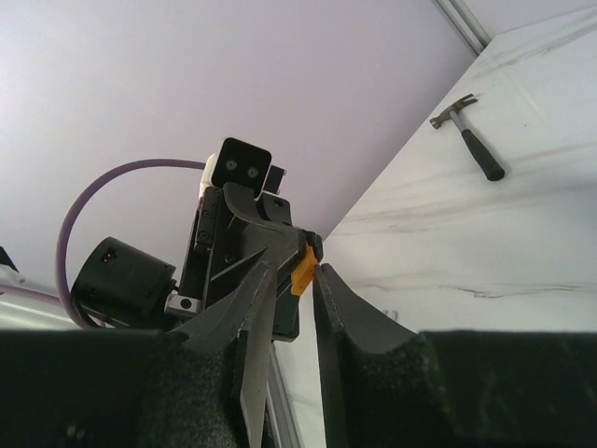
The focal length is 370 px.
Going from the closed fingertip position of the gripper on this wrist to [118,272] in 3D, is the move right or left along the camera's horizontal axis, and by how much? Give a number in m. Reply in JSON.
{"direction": "left", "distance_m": 0.124}

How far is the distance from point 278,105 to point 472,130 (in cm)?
33.2

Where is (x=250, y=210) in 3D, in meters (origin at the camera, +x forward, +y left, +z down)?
(0.223, 0.031, -0.010)

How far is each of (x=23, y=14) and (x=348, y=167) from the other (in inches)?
22.84

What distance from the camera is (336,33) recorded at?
0.644m

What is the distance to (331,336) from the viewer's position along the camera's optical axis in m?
0.081

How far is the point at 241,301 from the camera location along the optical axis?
9.9cm

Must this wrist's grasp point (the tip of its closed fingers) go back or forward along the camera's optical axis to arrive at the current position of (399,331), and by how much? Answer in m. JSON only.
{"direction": "back", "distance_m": 0.071}

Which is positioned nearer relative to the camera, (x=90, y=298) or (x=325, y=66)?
(x=90, y=298)

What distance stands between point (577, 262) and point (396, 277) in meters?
0.210

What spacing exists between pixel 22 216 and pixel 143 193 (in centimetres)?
21.2

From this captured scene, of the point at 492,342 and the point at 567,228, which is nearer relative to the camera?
the point at 492,342

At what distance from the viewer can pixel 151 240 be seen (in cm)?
71.3

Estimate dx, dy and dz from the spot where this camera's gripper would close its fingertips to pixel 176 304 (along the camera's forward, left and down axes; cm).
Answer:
(4.7, 6.1, 2.4)

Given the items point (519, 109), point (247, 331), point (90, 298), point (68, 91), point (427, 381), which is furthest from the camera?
point (68, 91)

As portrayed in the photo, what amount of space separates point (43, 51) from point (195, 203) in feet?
1.092

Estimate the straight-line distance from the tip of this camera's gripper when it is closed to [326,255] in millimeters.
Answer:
543

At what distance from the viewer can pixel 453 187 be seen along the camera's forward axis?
1.660ft

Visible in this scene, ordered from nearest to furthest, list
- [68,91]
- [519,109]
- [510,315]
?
1. [510,315]
2. [519,109]
3. [68,91]

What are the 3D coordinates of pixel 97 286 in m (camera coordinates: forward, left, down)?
(0.249, 0.140, 0.041)

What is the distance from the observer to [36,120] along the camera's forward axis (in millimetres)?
596

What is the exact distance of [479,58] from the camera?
672 millimetres

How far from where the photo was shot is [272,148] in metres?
0.695

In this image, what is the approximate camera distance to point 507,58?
0.595 m

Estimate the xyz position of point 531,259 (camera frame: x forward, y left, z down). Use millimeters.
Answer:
(346, -219, 31)

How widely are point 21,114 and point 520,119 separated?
0.752 m

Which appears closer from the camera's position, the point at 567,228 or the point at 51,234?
the point at 567,228
